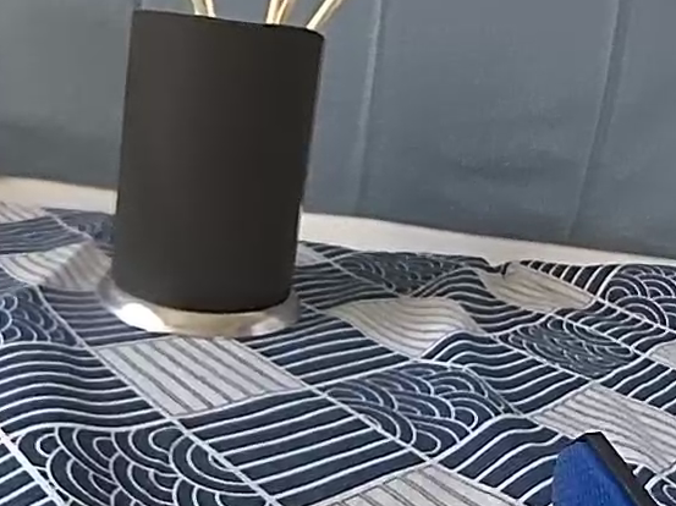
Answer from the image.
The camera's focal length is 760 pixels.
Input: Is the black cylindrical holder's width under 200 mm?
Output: yes
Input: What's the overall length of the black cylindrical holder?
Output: 149 mm
